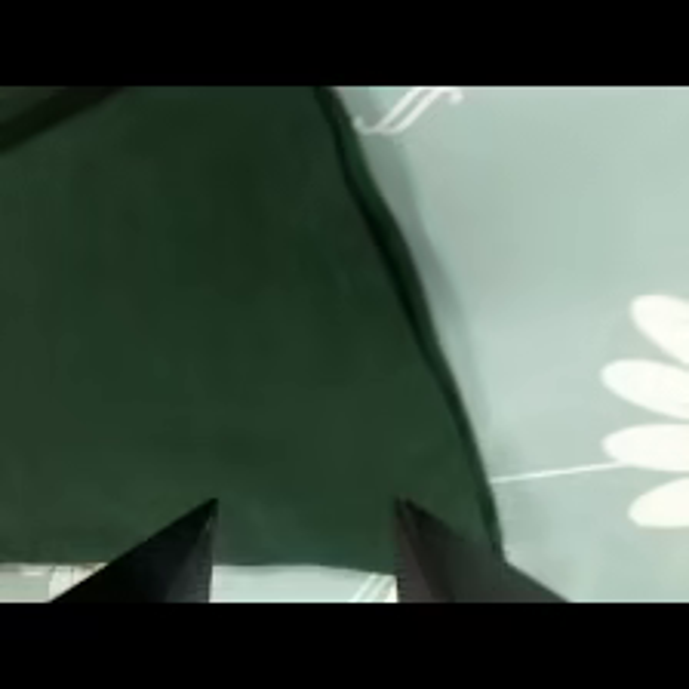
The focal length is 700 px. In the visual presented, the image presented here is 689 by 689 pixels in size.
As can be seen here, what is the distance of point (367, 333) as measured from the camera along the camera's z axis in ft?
0.780

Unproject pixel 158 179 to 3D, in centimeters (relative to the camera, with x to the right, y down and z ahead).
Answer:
(-5.0, -7.2, 24.9)

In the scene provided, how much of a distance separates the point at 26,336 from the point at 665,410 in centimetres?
24.9

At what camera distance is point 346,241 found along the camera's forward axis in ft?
0.752

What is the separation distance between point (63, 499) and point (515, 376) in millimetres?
226

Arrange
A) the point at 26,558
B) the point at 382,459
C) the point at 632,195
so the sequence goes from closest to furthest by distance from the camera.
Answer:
the point at 632,195 → the point at 382,459 → the point at 26,558

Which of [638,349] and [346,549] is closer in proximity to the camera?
[638,349]

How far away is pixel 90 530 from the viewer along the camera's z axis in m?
0.343

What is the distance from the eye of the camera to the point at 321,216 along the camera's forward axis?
22.9 centimetres

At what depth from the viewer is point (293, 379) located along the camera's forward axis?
0.838 ft

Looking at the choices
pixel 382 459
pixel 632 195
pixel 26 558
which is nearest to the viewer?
pixel 632 195

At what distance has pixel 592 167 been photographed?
192mm

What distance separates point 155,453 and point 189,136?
0.132m

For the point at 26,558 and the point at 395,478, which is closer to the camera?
the point at 395,478

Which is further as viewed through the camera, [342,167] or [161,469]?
[161,469]

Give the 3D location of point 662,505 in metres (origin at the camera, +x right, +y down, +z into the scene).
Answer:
(0.109, 0.037, 0.211)

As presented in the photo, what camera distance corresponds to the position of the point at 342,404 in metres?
0.251

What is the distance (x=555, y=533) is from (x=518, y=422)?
0.131 ft

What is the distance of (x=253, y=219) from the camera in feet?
0.782

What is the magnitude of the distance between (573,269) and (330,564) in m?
0.149

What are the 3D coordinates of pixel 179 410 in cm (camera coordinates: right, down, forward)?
(-4.8, 1.1, 28.5)

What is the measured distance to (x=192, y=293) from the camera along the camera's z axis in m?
0.259

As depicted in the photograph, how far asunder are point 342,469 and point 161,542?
113 mm
